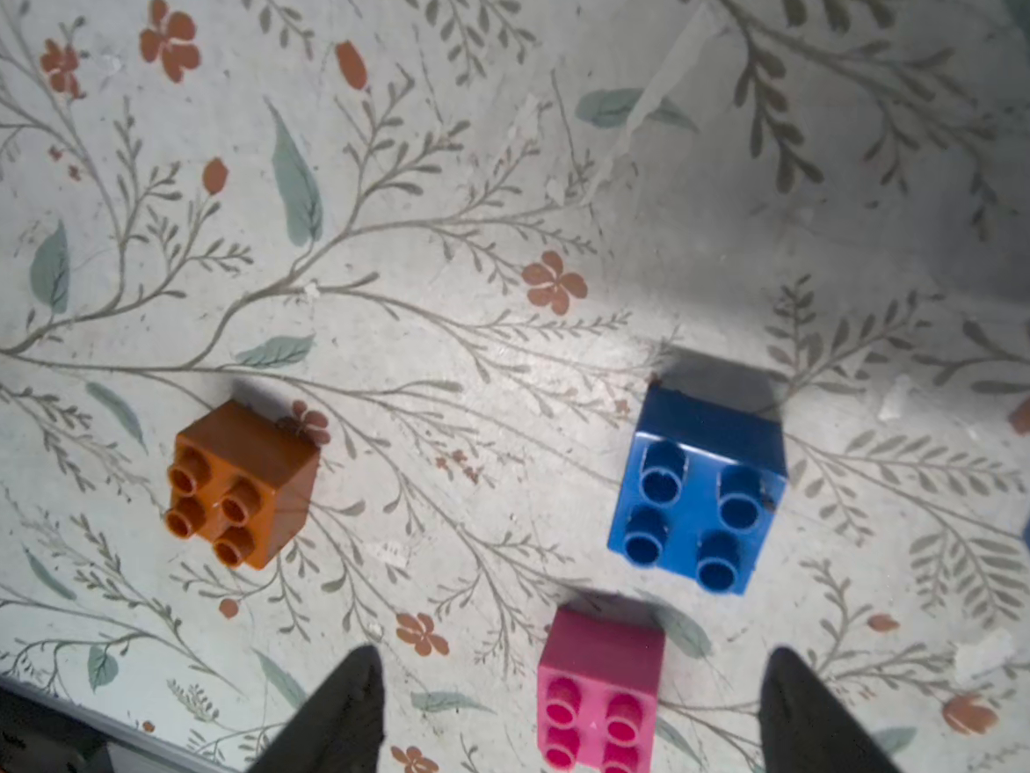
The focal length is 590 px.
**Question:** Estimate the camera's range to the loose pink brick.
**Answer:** 15.1 cm

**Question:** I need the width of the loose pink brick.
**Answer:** 3.1 cm

